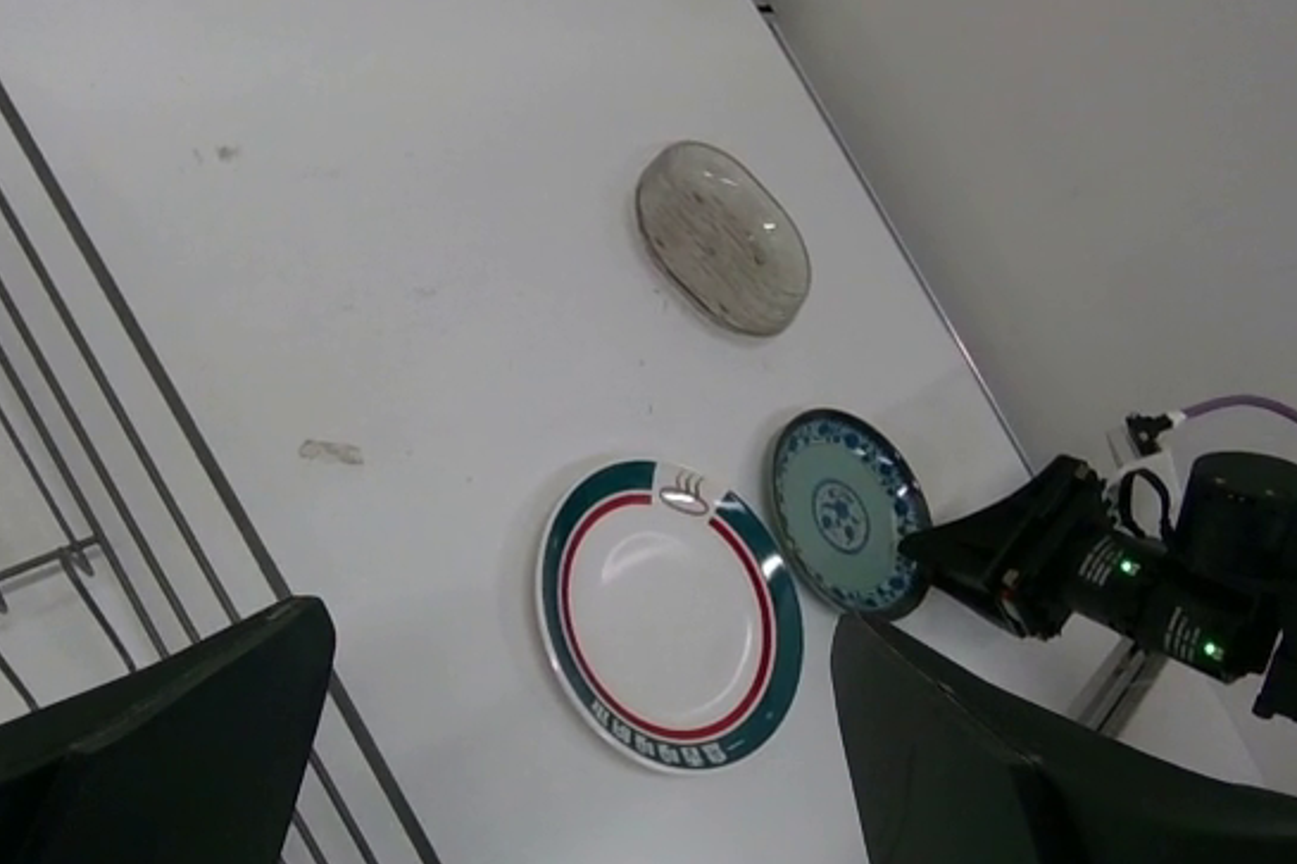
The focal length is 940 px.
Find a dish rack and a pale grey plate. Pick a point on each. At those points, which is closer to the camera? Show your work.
Dish rack: pixel (55, 534), depth ~ 37.3 cm
Pale grey plate: pixel (717, 232), depth ~ 66.4 cm
Comparison: 37.3 < 66.4
Answer: dish rack
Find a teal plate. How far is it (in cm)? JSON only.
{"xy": [848, 498], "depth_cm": 64.3}
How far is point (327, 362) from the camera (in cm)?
46.4
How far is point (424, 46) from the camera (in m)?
0.571
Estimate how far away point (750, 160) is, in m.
0.719
